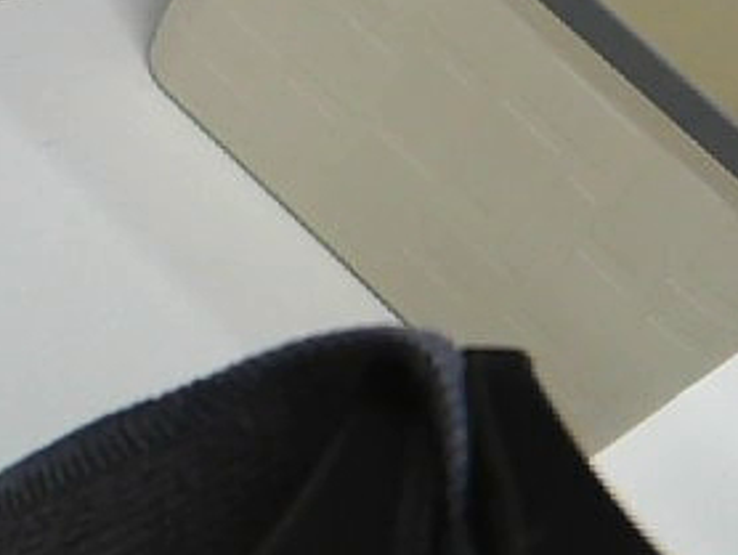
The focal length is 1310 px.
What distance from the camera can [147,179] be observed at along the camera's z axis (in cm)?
63.6

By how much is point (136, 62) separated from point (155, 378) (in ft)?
0.634

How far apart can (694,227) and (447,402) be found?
46.4cm

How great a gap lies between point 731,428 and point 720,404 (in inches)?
0.63

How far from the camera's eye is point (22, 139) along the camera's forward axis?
61.2 centimetres

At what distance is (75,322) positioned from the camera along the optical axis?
0.566m

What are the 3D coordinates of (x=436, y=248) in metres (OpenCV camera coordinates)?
(0.032, -0.014, 0.631)

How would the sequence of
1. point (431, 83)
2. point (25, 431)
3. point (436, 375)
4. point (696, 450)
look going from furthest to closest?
point (696, 450) > point (431, 83) > point (25, 431) > point (436, 375)

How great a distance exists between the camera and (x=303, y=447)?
4.73 inches

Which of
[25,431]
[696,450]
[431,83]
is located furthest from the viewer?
[696,450]

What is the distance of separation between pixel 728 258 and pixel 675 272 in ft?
0.085

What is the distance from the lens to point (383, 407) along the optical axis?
10.6cm

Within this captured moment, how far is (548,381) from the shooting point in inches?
24.93

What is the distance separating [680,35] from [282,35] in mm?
260

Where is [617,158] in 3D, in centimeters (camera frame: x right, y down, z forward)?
(10.6, -5.0, 55.3)

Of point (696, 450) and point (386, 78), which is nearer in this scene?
point (386, 78)

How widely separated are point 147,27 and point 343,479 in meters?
0.639

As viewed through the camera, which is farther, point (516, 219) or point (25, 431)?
point (516, 219)

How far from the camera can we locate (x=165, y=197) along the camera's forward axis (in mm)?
635

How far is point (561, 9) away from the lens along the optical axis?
53.0 cm

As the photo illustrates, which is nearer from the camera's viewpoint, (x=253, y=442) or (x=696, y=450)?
(x=253, y=442)

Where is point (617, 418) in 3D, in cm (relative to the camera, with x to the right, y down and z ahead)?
(11.7, 6.5, 62.4)

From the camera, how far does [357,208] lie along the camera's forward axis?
646mm
